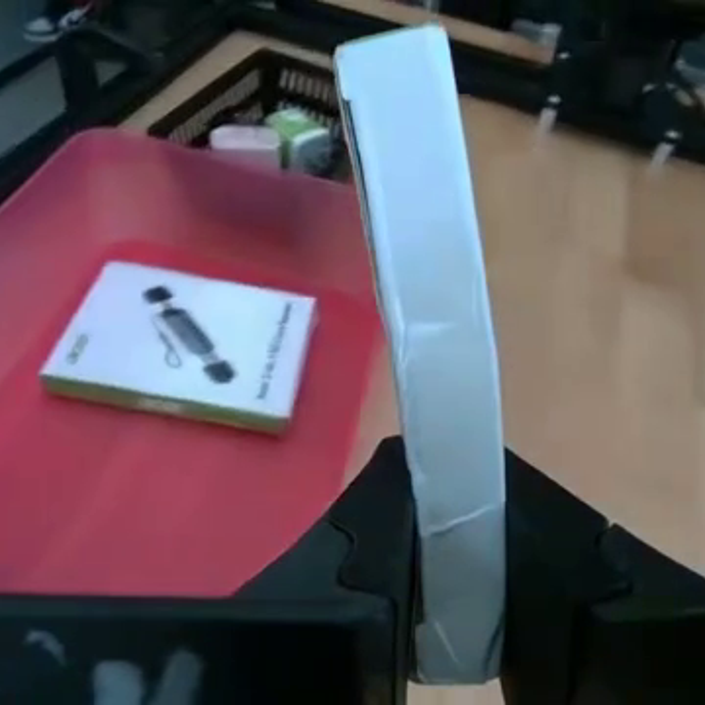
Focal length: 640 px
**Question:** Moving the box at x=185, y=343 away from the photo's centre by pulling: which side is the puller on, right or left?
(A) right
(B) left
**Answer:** (B)

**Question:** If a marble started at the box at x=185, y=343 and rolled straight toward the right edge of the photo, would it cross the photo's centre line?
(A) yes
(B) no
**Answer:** (A)

